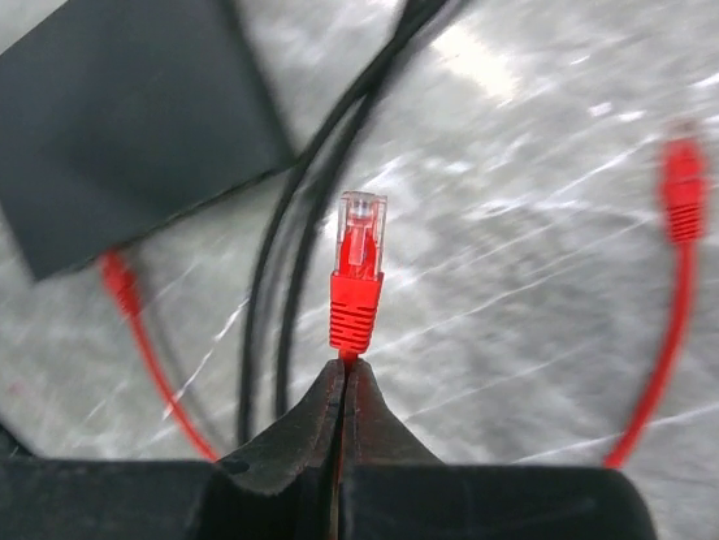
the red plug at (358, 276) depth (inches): 5
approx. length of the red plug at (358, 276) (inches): 2
